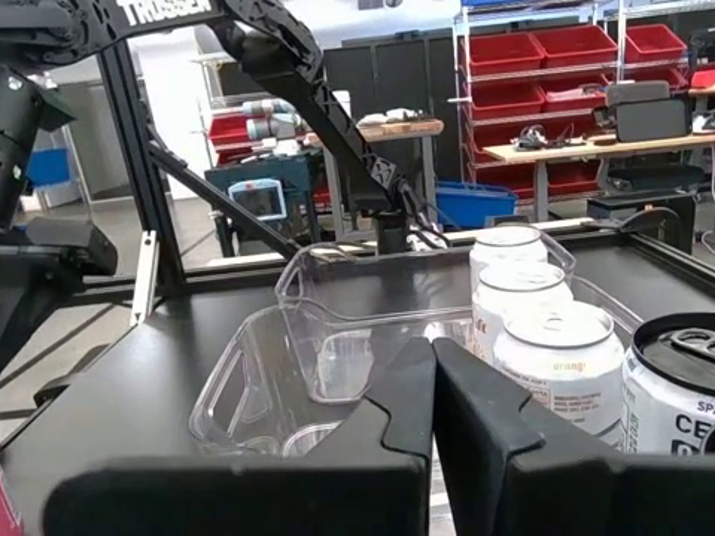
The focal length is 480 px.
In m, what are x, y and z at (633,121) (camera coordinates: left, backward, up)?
(-1.387, -2.336, 0.737)

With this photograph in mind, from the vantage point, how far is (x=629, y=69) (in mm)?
3083

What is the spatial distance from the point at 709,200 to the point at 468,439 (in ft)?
11.75

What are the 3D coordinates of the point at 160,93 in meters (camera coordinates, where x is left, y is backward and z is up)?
(1.558, -3.907, 1.385)

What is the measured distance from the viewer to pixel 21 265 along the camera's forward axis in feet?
0.95

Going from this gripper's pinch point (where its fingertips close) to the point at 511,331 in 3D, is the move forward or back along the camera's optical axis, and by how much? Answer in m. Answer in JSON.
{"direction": "forward", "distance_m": 0.135}

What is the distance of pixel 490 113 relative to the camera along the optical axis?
3124mm

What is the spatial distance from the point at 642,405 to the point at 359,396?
0.31 meters

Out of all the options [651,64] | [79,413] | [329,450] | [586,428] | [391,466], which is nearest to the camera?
[391,466]

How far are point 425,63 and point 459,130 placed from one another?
50.7cm

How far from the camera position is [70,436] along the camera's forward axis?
1.439ft

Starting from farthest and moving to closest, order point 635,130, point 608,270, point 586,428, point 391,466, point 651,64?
point 651,64 → point 635,130 → point 608,270 → point 586,428 → point 391,466

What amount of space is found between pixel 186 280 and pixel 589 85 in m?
3.11

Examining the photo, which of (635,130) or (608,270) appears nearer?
(608,270)

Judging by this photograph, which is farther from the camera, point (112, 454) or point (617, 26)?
point (617, 26)

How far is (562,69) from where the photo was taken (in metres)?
3.07

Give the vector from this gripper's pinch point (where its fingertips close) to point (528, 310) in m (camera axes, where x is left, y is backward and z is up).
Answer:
(-0.078, -0.155, -0.005)

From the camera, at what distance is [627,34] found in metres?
3.12

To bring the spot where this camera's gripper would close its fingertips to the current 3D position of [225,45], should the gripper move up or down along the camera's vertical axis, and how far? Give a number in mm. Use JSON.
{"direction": "up", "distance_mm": 267}

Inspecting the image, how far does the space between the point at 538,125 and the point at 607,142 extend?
0.71m

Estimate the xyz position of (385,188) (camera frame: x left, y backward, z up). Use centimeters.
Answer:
(-4.2, -71.6, 11.8)

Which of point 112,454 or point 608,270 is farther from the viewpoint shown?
point 608,270

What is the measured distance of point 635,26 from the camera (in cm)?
311.1

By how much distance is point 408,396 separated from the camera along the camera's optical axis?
2.95 inches

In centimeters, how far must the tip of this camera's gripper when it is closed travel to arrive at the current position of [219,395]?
21.3

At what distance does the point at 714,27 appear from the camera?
306.4cm

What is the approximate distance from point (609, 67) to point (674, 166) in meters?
0.95
